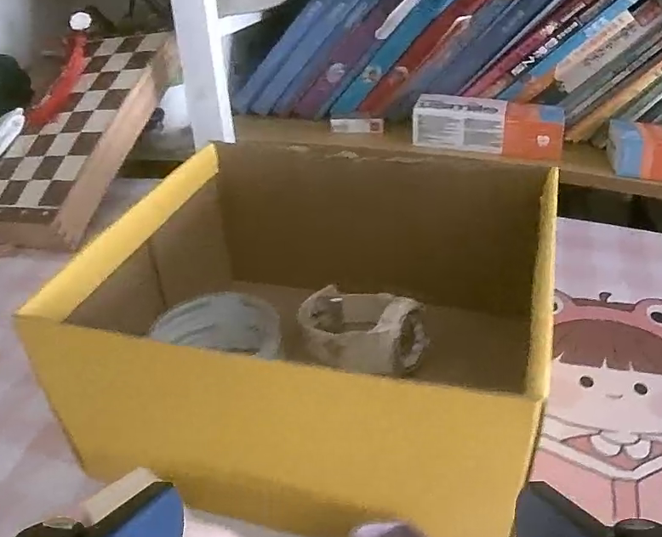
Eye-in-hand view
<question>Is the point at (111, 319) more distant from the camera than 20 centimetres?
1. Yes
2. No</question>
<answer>1</answer>
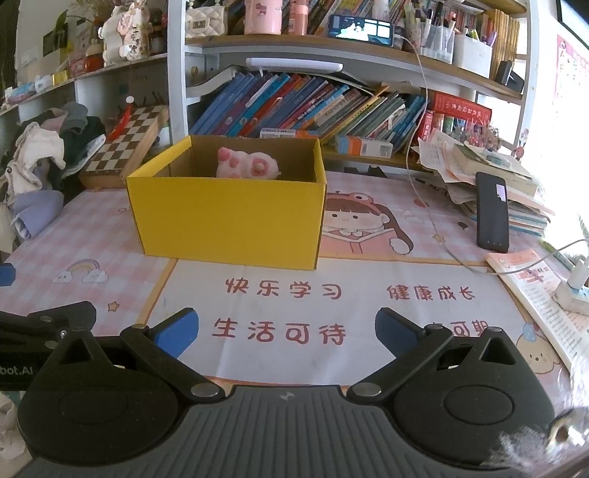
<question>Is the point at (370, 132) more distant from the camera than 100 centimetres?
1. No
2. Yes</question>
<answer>1</answer>
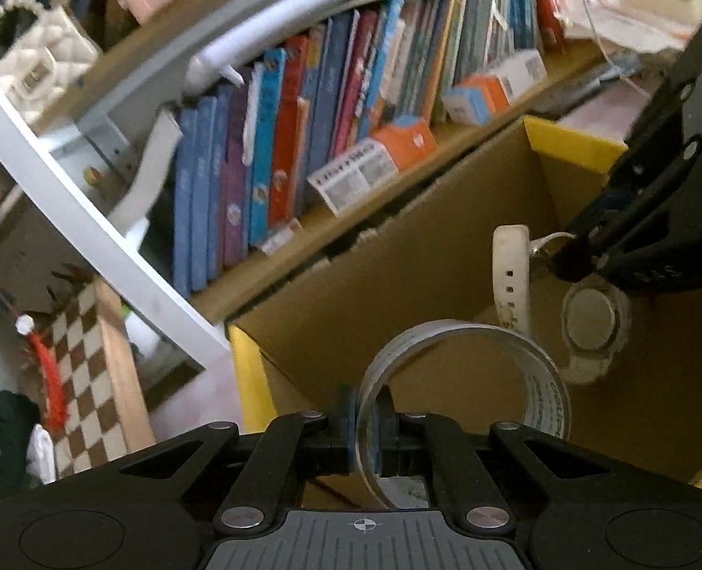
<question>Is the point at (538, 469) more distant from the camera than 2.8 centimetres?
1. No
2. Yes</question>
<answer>2</answer>
